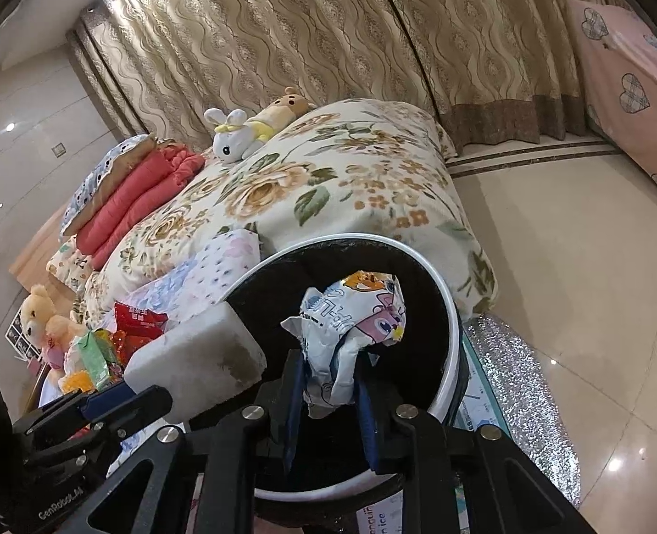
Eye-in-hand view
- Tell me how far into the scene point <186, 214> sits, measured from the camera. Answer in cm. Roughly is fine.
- Approximately 63 centimeters.
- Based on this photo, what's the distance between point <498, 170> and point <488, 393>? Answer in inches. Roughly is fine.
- Approximately 45 inches.
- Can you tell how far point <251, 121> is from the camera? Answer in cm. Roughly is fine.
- Approximately 78 centimeters.
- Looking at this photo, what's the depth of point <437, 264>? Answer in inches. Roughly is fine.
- Approximately 15 inches.
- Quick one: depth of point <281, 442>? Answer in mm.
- Approximately 66 millimeters.
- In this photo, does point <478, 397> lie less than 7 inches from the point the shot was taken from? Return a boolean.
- False
